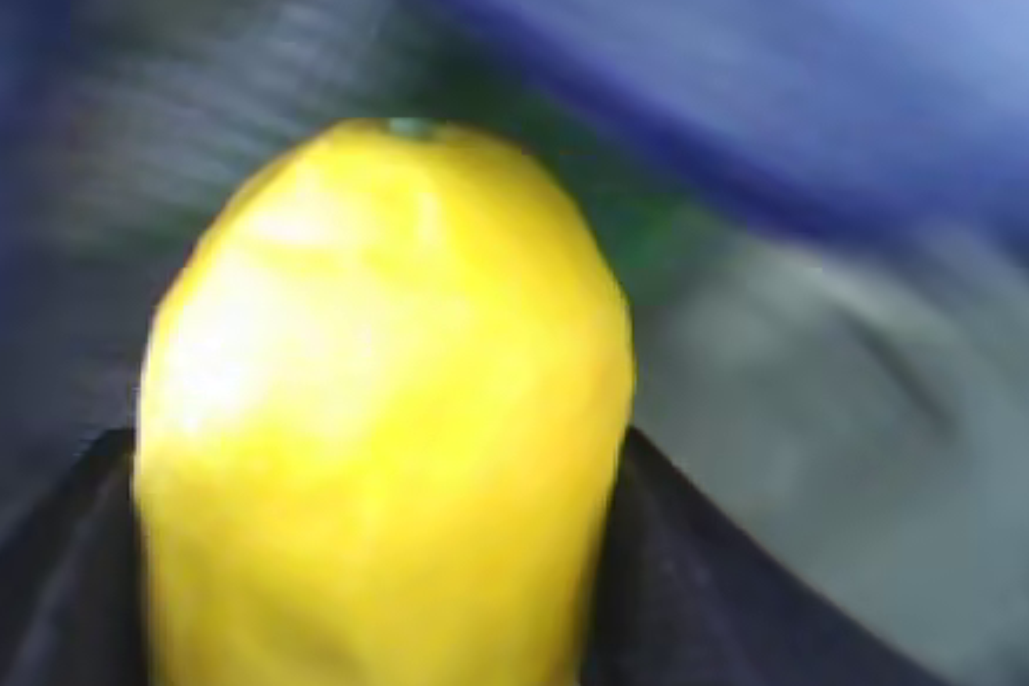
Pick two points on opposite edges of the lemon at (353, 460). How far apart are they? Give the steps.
True span ~ 4.2 cm
Edge pixels: (138, 417), (606, 512)
Span in pixels = sqrt((606 - 138)**2 + (512 - 417)**2) = 478 px
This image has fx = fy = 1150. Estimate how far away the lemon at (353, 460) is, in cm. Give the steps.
Distance from the camera = focal length * true span / span in pixels = 1150 * 4.2 / 478 = 10.1 cm
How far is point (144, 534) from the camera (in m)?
0.10
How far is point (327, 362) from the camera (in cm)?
9.4
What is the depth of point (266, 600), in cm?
9.7
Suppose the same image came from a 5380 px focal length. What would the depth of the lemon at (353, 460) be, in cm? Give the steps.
Distance from the camera = focal length * true span / span in pixels = 5380 * 4.2 / 478 = 47.3 cm
